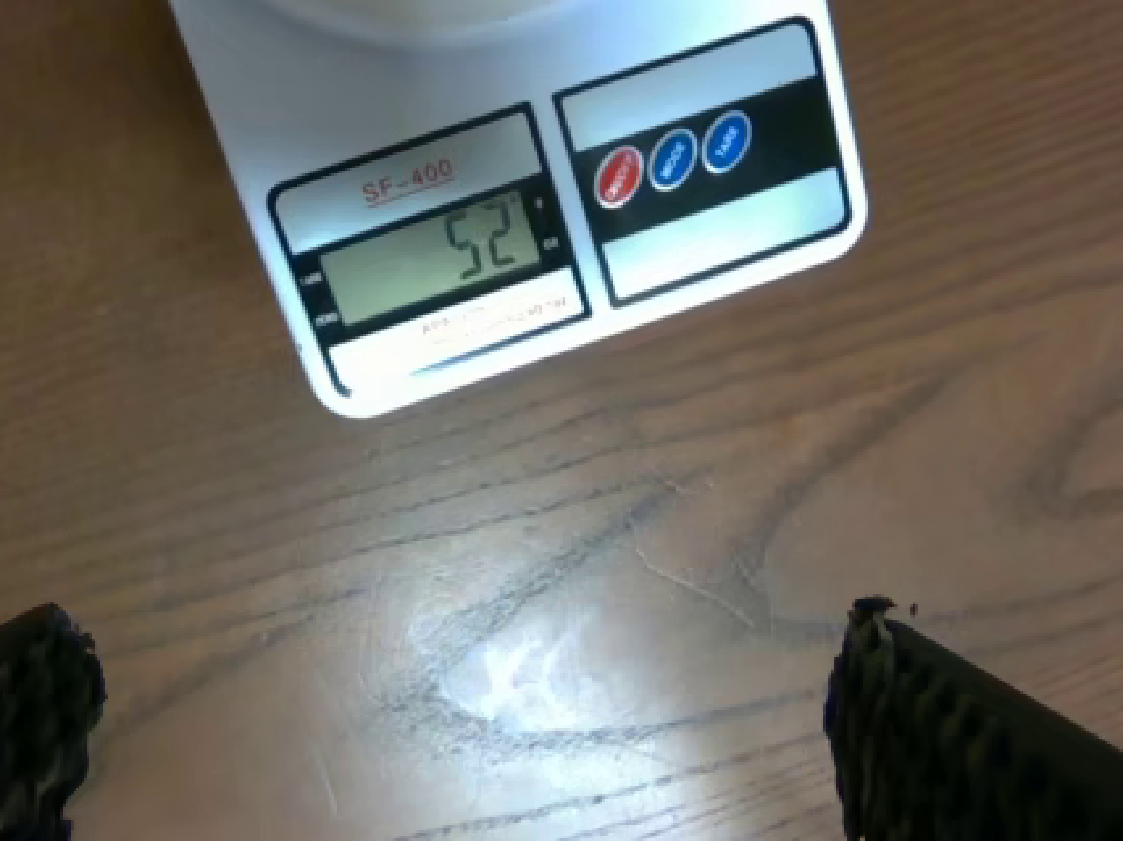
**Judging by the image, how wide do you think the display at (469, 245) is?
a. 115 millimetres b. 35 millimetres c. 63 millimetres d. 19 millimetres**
d.

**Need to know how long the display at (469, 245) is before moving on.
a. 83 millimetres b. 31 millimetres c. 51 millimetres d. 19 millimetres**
c.

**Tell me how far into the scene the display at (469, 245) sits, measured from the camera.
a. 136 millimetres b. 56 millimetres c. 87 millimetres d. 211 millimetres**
d.

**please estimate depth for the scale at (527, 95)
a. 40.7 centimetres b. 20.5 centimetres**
b.

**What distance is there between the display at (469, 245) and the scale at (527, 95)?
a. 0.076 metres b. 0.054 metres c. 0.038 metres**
c.

